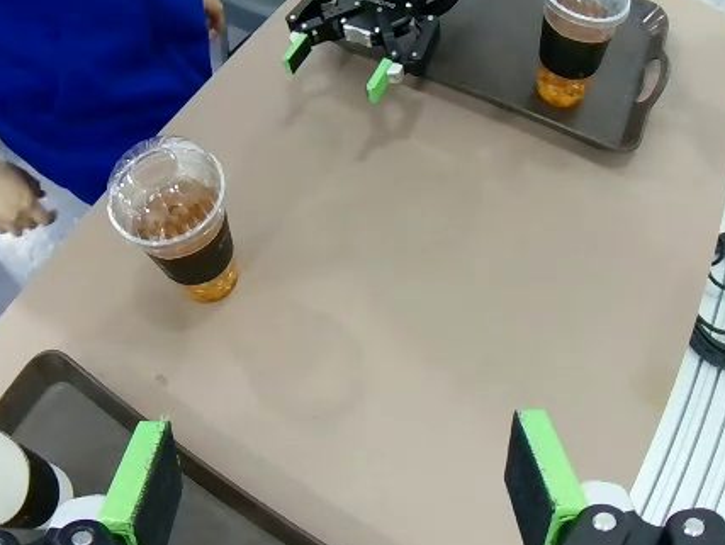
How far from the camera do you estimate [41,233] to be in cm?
161.4

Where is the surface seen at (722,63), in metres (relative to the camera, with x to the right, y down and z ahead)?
(0.490, -0.270, 0.697)

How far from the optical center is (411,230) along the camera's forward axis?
0.591m

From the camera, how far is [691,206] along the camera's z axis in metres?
0.601

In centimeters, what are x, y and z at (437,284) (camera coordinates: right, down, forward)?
(6.9, 1.1, 56.6)

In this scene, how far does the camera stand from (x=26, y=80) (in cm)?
61.1

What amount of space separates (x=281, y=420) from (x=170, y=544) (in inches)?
5.64

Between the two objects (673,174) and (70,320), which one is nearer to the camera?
(70,320)

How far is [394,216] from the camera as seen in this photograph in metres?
0.599

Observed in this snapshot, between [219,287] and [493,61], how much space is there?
0.413 m

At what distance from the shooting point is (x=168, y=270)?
0.479 meters

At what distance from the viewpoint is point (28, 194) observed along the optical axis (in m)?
0.686

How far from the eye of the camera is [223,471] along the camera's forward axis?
1.612ft

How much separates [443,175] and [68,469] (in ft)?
1.509

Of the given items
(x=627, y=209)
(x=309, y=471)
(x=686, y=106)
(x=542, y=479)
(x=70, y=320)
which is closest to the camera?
(x=542, y=479)

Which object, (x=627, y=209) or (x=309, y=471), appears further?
(x=627, y=209)

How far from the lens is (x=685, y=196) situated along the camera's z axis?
60.7 centimetres

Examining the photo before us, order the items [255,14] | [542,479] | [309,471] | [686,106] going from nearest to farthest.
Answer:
[542,479] → [309,471] → [686,106] → [255,14]

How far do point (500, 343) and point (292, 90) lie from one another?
0.362 meters

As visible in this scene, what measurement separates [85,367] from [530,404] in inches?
15.95

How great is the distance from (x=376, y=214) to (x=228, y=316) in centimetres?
17.3

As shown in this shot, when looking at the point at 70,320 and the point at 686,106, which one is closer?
the point at 70,320

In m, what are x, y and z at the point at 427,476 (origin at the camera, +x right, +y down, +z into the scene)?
(0.055, 0.169, 0.491)
